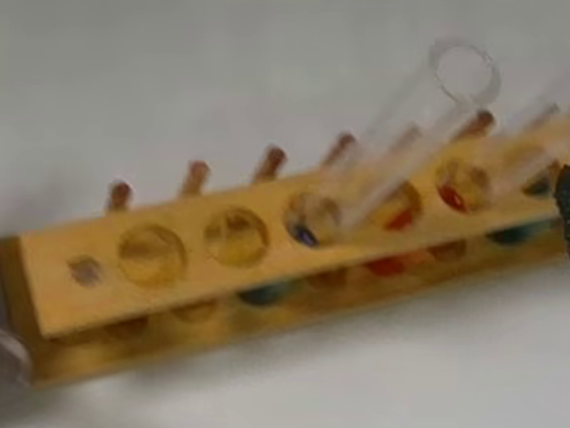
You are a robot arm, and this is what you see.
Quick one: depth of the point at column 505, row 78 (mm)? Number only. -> 487
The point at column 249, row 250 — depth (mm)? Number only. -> 320
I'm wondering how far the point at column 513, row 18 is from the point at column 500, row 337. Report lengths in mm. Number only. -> 175
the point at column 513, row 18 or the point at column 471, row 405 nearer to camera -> point at column 471, row 405
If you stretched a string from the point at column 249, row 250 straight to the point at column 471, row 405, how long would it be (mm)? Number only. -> 143
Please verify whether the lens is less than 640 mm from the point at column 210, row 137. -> yep
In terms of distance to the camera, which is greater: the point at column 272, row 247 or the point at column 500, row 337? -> point at column 500, row 337
